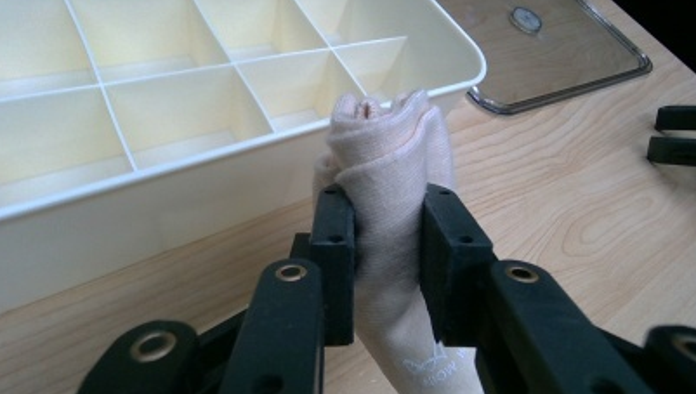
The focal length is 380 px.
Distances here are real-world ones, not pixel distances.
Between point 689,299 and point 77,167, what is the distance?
1.274 feet

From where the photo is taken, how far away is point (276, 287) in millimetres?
66

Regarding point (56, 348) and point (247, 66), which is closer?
point (56, 348)

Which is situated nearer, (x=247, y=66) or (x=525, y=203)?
(x=247, y=66)

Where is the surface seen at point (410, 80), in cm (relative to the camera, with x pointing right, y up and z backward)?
(4.1, 7.6, -24.3)

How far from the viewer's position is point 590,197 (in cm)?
28.8

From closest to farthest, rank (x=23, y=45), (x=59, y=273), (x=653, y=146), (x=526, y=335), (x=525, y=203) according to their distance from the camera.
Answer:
(x=526, y=335), (x=59, y=273), (x=23, y=45), (x=525, y=203), (x=653, y=146)

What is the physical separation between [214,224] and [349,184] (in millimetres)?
101

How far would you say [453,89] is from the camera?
0.572ft

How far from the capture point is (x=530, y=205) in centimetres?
26.3

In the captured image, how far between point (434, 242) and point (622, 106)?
0.399 m

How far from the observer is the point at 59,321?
150 millimetres

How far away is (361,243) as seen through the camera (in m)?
0.095

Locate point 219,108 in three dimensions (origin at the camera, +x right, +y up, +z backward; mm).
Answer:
(-67, 46, -195)

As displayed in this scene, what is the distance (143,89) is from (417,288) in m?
0.143

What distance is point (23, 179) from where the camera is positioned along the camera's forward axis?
0.551 feet

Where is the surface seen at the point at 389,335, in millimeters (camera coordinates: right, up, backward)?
(11, -35, -96)

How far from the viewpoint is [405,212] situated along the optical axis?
3.68 inches

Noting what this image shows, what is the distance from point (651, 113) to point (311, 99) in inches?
14.49

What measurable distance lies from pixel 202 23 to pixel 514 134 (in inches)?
9.31

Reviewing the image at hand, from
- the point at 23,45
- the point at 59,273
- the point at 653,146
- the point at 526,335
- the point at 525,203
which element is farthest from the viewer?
the point at 653,146

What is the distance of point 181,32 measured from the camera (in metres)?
0.219
